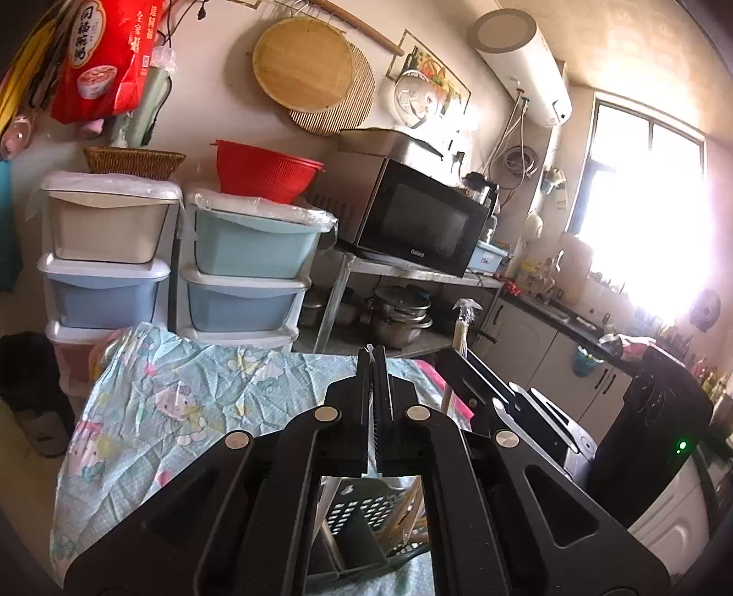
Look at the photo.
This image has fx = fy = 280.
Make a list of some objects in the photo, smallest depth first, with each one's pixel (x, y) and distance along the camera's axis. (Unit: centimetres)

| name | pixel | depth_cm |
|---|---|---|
| plastic storage bin | [236, 236] | 53.2 |
| red plastic basin | [243, 170] | 54.0 |
| plastic storage bin | [217, 304] | 59.2 |
| black microwave oven | [382, 204] | 72.5 |
| round wooden board | [351, 113] | 87.7 |
| metal cooking pot | [313, 310] | 101.6 |
| metal cooking pot | [388, 311] | 105.0 |
| metal cooking pot | [393, 334] | 107.1 |
| metal cooking pot | [407, 301] | 110.8 |
| metal cooking pot | [347, 313] | 112.5 |
| plastic storage bin | [486, 258] | 136.7 |

